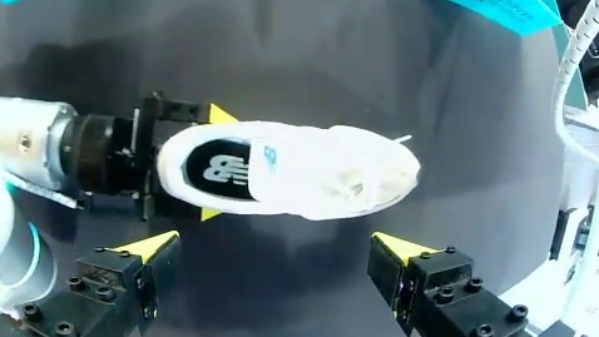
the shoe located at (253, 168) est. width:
8 cm
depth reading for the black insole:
27 cm
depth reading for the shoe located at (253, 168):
24 cm
